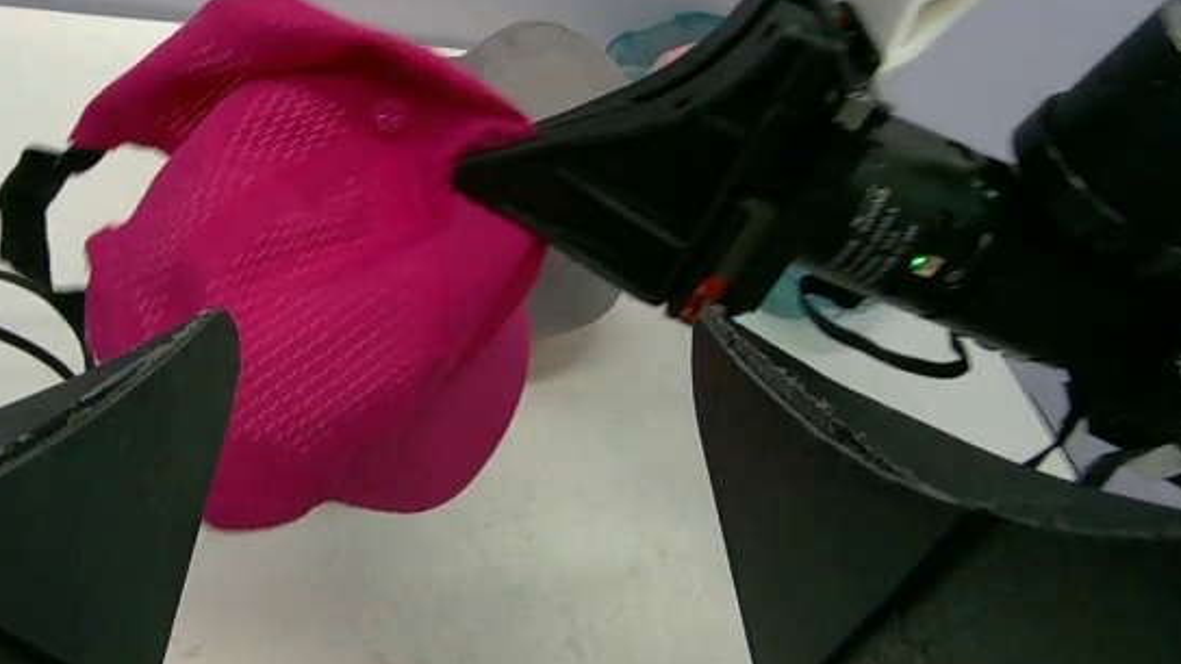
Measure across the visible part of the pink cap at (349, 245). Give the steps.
True span ≈ 13.8 cm
Opposite edges: (93, 269), (521, 230)
Span in pixels = sqrt((521 - 93)^2 + (269 - 230)^2) = 430 px
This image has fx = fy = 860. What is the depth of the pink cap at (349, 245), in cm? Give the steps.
Distance from the camera = focal length * true span / span in pixels = 860 * 13.8 / 430 = 27.6 cm
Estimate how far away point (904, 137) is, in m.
0.252
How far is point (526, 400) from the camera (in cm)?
69.0
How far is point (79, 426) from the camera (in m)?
0.093
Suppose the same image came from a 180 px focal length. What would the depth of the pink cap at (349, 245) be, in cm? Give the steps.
Distance from the camera = focal length * true span / span in pixels = 180 * 13.8 / 430 = 5.8 cm
